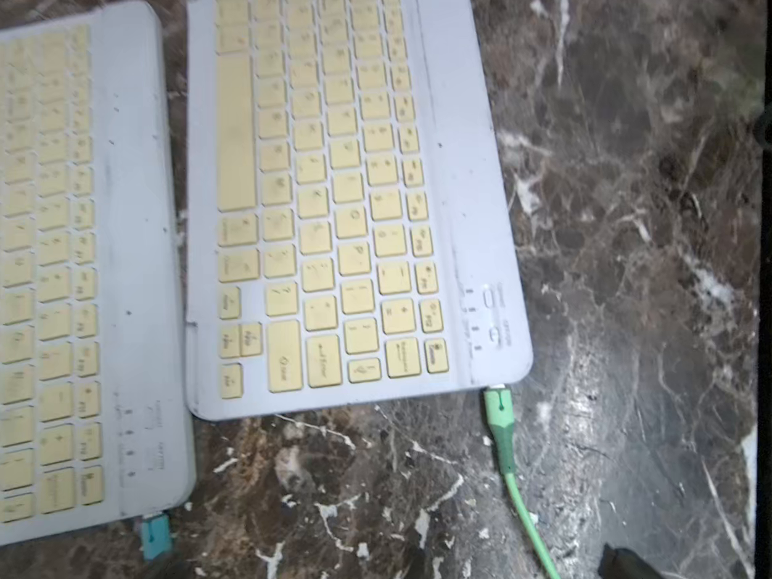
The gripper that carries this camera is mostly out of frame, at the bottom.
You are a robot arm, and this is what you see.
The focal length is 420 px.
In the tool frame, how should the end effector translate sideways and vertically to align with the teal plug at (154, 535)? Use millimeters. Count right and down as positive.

(-96, 52)

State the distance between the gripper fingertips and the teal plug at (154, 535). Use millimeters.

121

